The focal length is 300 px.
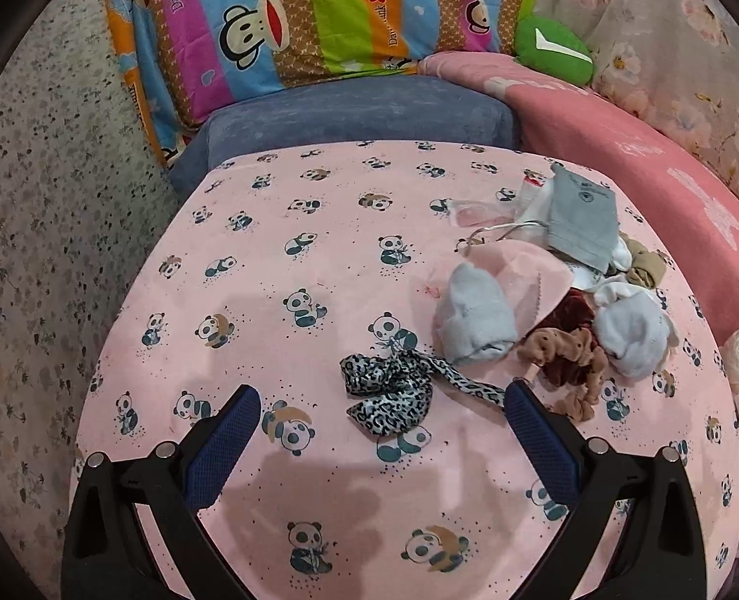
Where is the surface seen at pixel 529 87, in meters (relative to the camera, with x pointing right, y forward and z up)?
(0.403, 0.540, 0.550)

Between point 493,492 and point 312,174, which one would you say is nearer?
point 493,492

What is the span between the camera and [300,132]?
45.1cm

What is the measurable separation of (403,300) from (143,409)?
0.224 metres

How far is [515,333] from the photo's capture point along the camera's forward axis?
0.529 ft

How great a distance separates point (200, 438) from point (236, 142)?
53.4cm

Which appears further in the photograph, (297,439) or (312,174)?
(312,174)

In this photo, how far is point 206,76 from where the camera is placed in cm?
50.7

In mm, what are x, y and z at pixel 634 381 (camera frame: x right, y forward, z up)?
(211, 161, -66)

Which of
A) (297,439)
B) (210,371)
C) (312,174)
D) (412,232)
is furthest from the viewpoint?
(312,174)

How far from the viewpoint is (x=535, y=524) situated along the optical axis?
0.118 meters

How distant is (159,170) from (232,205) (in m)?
0.451

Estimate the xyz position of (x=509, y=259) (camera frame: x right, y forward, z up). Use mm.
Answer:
(104, 203, 30)

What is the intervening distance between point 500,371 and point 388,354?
0.077 meters

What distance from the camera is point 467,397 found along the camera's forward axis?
17.4 cm

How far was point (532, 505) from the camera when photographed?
127 millimetres

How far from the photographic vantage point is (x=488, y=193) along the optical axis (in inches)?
11.77

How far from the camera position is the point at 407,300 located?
8.67 inches

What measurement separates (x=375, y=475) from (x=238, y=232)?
0.260 m

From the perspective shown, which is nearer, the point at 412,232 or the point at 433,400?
the point at 433,400

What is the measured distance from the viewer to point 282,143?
0.440 meters

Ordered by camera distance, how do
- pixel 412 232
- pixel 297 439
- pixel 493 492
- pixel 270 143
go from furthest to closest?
pixel 270 143
pixel 412 232
pixel 297 439
pixel 493 492

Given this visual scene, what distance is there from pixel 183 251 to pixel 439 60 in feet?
3.087
